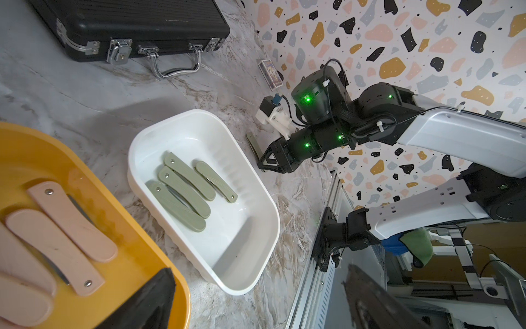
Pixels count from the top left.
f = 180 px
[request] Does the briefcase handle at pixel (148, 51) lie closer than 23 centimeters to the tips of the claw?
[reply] no
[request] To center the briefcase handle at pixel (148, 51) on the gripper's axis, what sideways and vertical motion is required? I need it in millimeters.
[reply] left by 171 millimeters; up by 113 millimeters
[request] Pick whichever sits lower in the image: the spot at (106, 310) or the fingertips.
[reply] the spot at (106, 310)
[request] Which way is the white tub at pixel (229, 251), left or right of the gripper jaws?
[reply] left
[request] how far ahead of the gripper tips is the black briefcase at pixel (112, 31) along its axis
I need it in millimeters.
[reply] 212 millimeters
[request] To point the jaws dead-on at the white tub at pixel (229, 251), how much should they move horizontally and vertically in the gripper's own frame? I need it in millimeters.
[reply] left by 53 millimeters; down by 170 millimeters
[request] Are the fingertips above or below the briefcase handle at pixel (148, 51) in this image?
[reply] below
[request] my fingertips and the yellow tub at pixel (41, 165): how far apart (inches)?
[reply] 9.2 inches
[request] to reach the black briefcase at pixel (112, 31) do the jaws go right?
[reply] no
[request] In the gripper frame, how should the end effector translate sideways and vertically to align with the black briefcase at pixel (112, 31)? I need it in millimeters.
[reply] left by 181 millimeters; up by 129 millimeters
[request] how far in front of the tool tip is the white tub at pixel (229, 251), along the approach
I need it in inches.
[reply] 6.4 inches
